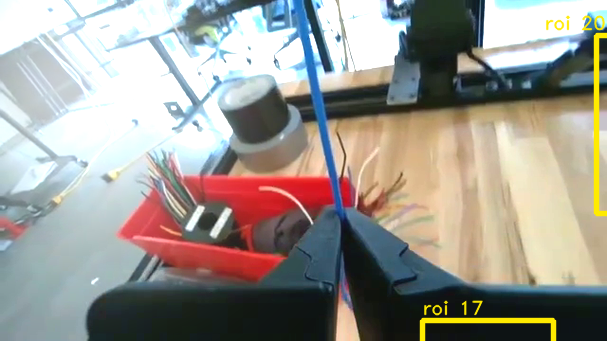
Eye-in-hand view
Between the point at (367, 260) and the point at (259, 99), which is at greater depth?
the point at (259, 99)
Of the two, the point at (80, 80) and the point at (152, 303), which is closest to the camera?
the point at (152, 303)
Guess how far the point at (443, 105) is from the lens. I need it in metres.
0.460 m
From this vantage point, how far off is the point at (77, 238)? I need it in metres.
1.865 m
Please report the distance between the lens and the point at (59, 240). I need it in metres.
1.907 m
